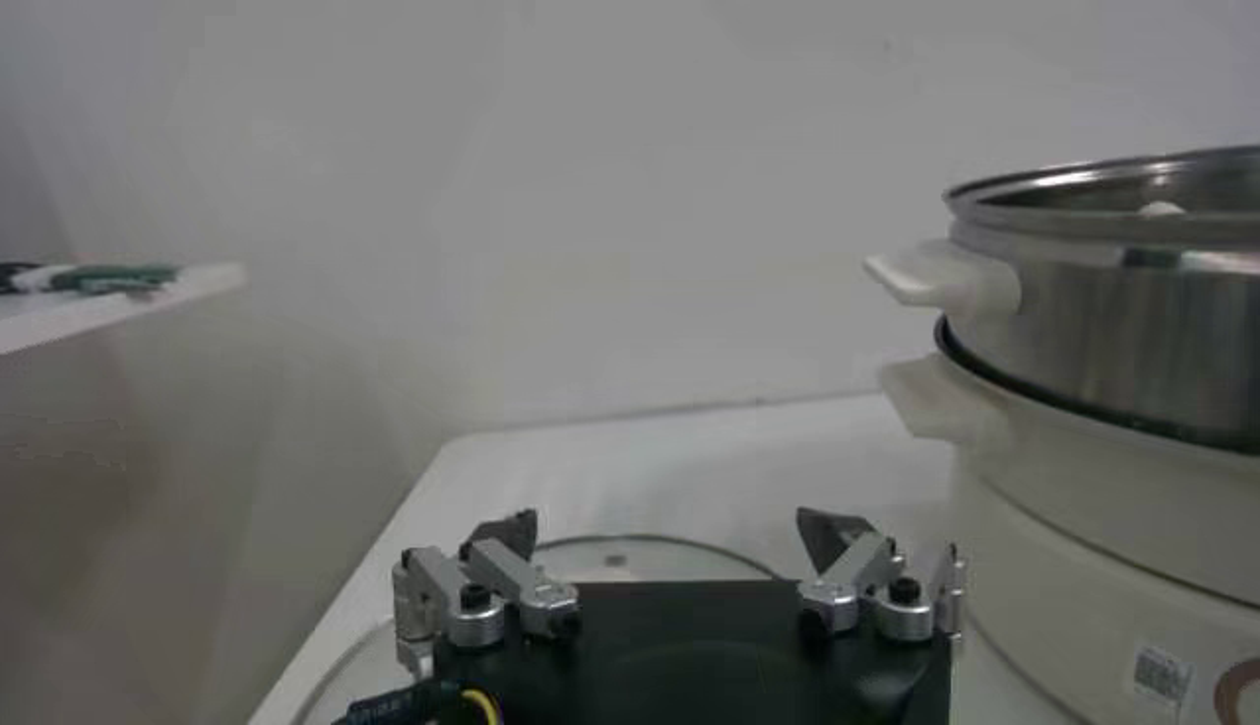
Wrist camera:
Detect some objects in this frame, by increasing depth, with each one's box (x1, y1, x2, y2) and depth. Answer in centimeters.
stainless steel steamer pot: [866, 146, 1260, 453]; 21.0 cm
white electric cooker: [866, 148, 1260, 725]; 22.7 cm
white shelf: [0, 264, 246, 355]; 35.6 cm

